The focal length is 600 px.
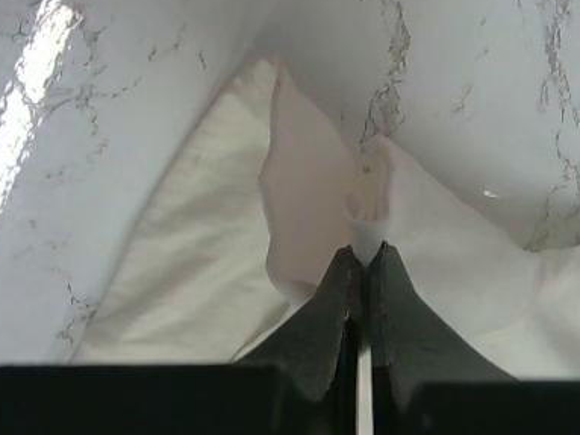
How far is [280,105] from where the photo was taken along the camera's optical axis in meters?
0.289

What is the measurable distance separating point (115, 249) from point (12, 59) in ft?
0.308

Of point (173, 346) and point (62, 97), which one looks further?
point (173, 346)

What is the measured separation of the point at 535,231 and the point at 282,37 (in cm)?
19.6

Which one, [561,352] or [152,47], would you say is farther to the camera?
[561,352]

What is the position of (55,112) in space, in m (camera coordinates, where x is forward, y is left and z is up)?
(0.268, 0.100, 0.045)

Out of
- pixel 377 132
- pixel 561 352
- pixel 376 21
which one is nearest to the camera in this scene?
pixel 376 21

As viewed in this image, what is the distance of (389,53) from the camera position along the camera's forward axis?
0.293 metres

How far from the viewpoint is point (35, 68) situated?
26.0 cm

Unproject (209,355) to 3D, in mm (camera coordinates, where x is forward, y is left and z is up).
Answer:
(328, 41, -73)

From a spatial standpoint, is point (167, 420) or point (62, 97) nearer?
point (167, 420)

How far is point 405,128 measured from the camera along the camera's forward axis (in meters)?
0.309

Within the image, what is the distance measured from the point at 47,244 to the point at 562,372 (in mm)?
331

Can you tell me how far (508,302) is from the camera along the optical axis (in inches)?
14.14

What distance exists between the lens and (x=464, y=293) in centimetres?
34.6

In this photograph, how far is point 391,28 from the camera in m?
0.288

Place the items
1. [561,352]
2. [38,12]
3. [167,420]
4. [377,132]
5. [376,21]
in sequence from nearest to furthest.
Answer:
1. [167,420]
2. [38,12]
3. [376,21]
4. [377,132]
5. [561,352]

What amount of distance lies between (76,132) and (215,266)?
91 millimetres

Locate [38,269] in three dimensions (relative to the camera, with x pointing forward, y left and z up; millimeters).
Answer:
(291, 114, -23)

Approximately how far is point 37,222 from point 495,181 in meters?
0.238

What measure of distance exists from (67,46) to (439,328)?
22.3 centimetres

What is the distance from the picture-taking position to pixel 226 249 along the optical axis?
1.013 feet

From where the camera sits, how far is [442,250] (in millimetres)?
328
